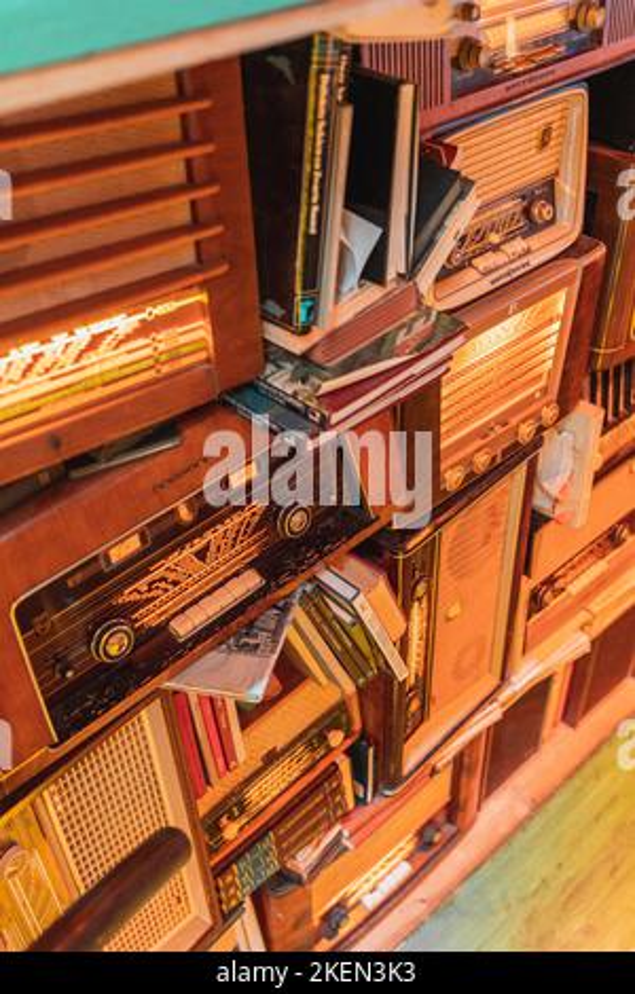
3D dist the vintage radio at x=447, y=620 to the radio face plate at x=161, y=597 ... 2.0 ft
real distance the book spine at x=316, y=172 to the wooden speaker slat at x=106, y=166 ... 0.7 ft
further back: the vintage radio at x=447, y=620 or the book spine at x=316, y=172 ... the vintage radio
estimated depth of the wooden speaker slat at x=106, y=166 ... 3.7 ft
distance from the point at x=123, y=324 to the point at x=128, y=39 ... 1.2 ft
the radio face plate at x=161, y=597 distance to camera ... 4.6 ft
